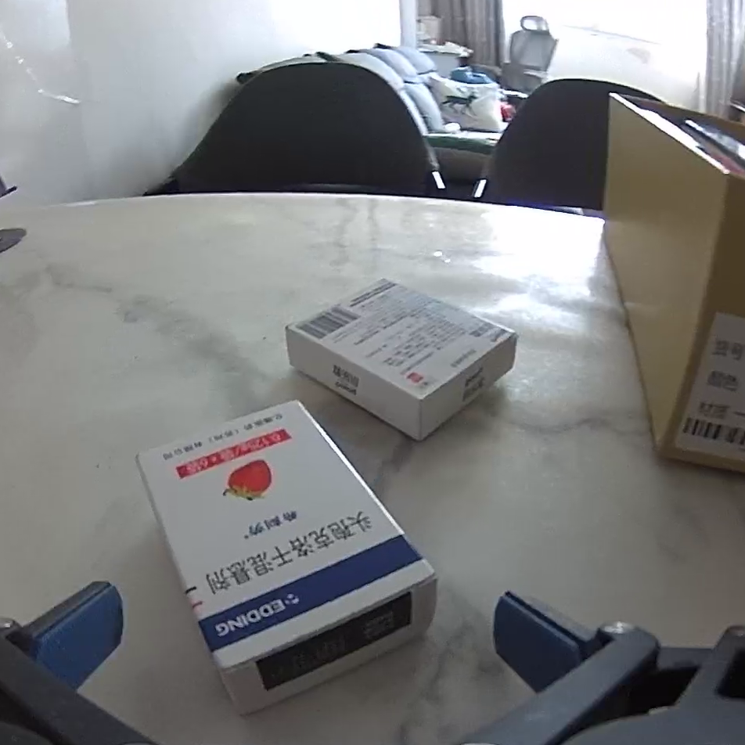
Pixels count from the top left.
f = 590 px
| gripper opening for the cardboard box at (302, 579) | 5.7 centimetres |
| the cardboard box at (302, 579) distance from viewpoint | 14.1 centimetres |
